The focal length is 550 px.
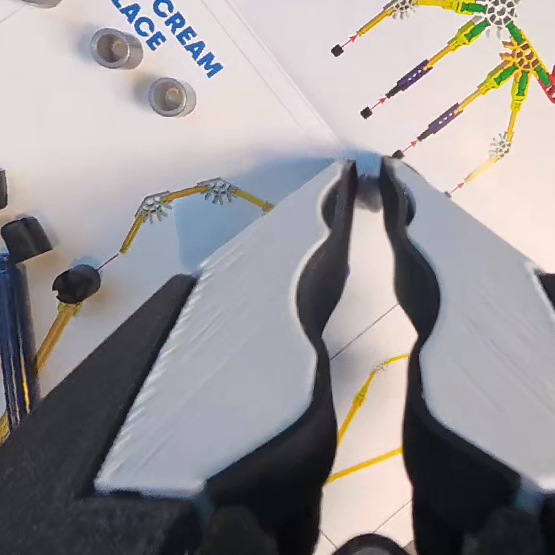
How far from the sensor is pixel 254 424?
74mm

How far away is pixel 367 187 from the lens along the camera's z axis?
0.15 meters

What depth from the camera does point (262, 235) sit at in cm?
10.7

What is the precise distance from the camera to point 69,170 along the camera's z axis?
15.3 cm

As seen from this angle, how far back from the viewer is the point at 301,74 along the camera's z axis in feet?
0.48

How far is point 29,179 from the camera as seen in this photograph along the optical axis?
6.05 inches

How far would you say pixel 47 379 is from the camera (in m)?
0.17

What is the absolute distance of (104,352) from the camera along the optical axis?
8.8cm
